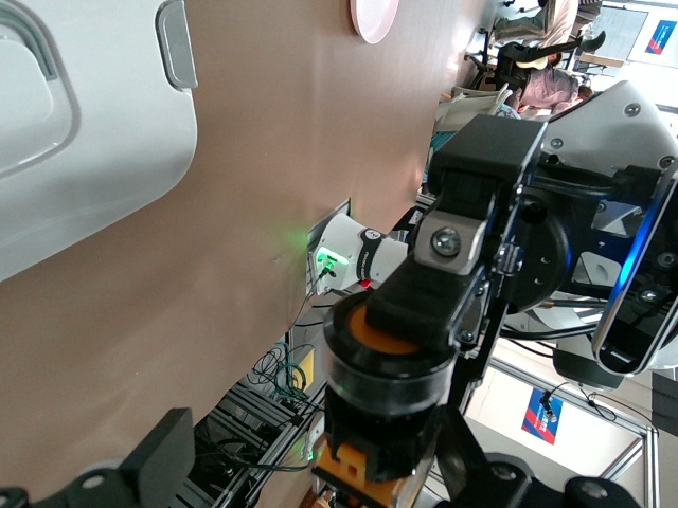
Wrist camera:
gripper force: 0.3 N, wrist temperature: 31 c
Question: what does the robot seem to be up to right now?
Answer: not clear, maybe idle over a table

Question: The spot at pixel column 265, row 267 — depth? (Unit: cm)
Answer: 86.8cm

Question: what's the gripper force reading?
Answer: 0.3 N

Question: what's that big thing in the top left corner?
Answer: a white plastic object with rounded corners

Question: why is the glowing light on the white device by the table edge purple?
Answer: it's not purple, it's green

